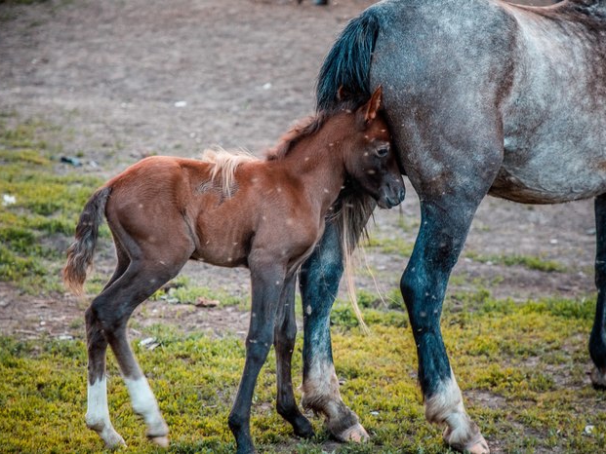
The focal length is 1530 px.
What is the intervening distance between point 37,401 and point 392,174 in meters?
2.78

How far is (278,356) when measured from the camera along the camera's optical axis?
9384 mm

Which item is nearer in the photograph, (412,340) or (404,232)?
(412,340)

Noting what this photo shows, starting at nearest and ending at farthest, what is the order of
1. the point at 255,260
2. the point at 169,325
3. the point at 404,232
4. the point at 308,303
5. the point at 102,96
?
the point at 255,260 → the point at 308,303 → the point at 169,325 → the point at 404,232 → the point at 102,96

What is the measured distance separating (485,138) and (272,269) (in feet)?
4.90

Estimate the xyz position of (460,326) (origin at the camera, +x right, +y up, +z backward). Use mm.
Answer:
(1367, -870, -13318)

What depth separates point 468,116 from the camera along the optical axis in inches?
346

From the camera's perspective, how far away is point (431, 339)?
9088mm

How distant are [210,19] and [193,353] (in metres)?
23.7

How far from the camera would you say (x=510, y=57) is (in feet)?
29.6

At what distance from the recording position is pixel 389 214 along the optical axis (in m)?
18.8

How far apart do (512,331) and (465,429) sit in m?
4.24

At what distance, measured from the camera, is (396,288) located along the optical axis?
14.6m

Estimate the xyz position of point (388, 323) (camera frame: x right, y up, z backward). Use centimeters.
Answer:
(74, -84, -1326)

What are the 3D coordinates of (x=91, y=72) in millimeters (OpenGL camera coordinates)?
(-3935, 2874, -28501)

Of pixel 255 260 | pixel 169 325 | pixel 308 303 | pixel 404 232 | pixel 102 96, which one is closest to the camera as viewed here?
pixel 255 260

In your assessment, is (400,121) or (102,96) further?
(102,96)

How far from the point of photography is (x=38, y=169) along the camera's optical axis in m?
19.4

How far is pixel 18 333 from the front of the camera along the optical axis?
11.9m

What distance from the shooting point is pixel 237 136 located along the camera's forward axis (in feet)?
72.8

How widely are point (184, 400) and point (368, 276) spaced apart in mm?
5562

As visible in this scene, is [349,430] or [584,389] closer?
[349,430]

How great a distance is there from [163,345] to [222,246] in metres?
3.44
